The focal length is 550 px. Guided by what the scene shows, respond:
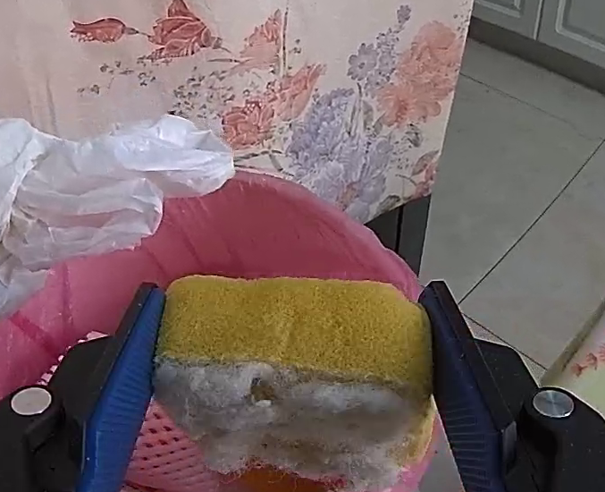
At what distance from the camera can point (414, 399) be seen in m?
0.101

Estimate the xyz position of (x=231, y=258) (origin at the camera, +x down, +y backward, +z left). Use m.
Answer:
(0.008, -0.340, 0.044)

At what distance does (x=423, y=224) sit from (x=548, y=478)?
74.9 cm

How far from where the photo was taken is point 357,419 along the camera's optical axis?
103mm

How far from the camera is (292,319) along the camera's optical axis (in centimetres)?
10.8

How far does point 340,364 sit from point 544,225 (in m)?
1.225

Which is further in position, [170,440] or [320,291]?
[170,440]

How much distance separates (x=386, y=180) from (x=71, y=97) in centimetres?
37.5

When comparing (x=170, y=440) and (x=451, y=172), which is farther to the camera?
(x=451, y=172)

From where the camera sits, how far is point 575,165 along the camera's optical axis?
4.361 feet

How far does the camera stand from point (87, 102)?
1.067 ft

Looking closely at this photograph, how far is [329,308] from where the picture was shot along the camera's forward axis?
4.31 inches

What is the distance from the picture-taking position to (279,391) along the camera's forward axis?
10.2cm

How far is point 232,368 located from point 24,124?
0.122m

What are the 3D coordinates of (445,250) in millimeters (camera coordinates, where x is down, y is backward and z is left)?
(13, -1169, -308)

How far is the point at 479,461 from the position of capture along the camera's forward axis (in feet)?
0.256

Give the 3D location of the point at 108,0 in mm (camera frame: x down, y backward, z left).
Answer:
(-144, -293, 117)

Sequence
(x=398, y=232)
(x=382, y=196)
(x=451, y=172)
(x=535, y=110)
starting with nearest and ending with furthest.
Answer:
(x=382, y=196) < (x=398, y=232) < (x=451, y=172) < (x=535, y=110)

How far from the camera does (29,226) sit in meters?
0.168

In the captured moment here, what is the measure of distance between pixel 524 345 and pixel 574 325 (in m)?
0.124

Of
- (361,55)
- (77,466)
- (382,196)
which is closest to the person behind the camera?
(77,466)

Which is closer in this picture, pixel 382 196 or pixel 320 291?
pixel 320 291

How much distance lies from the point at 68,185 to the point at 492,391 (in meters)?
0.141
